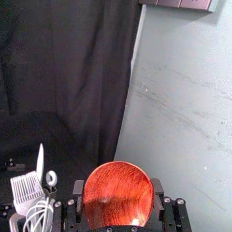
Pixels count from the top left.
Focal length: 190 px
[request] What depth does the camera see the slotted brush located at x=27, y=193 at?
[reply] 219 mm
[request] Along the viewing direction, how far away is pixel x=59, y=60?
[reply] 718 mm
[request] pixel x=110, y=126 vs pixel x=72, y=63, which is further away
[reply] pixel x=110, y=126
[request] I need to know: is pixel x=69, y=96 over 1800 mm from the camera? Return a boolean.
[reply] false
